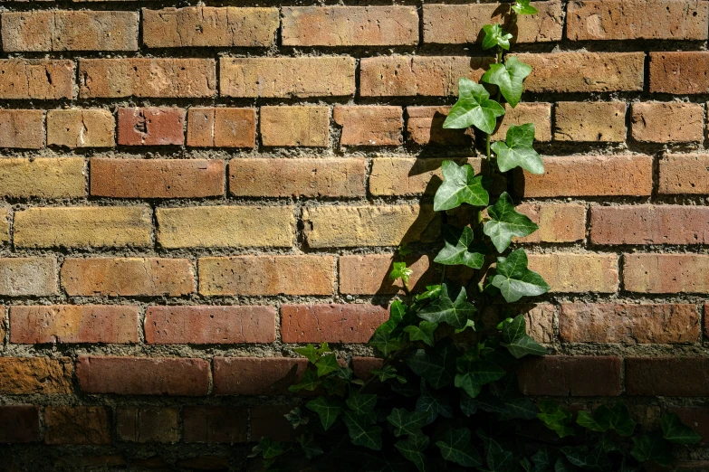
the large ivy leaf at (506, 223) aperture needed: 7.6 centimetres
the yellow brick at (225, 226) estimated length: 20.2 centimetres
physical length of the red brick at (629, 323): 20.6 centimetres
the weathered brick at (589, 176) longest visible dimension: 20.1 centimetres
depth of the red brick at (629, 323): 106.0 centimetres
